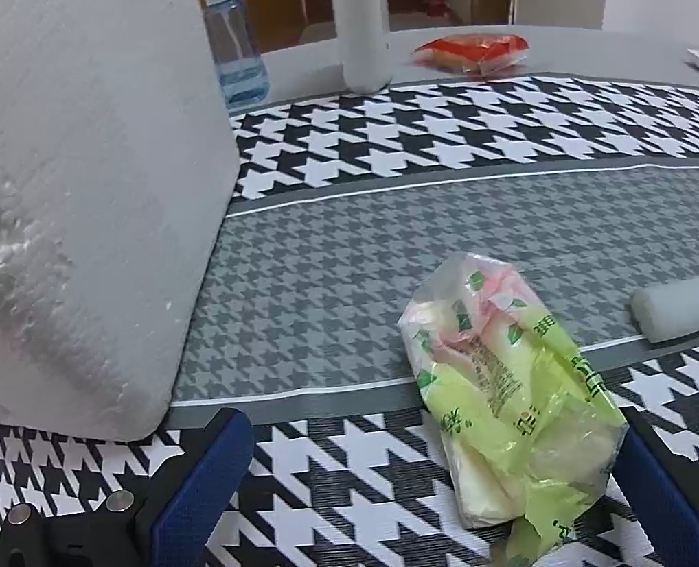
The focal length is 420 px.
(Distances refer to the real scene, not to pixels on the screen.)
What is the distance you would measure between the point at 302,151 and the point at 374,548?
0.688 feet

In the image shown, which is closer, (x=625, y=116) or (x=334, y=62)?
(x=625, y=116)

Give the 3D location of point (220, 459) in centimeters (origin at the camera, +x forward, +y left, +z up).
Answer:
(9.6, 3.4, -4.3)

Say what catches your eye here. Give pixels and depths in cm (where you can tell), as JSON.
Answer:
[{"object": "shiny red packet", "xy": [472, 51], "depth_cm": 27.5}, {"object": "small clear blue spray bottle", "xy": [231, 37]}, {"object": "tablecloth", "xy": [389, 565], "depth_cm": 9.8}]

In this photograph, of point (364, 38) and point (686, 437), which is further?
point (364, 38)

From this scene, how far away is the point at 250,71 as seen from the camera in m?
0.303

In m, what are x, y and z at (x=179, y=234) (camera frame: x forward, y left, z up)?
(0.163, 0.070, 0.020)

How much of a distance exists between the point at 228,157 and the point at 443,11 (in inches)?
139.33

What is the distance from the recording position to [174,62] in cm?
15.2

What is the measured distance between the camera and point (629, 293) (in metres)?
0.138

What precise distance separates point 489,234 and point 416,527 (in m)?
0.121

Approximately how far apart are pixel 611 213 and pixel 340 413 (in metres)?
0.151

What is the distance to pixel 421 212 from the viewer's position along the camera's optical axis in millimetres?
188

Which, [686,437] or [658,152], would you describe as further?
[658,152]

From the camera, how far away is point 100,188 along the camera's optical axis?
0.111 meters

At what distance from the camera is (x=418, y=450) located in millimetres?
119

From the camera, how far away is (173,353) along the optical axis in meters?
0.149

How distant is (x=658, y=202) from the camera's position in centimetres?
16.8
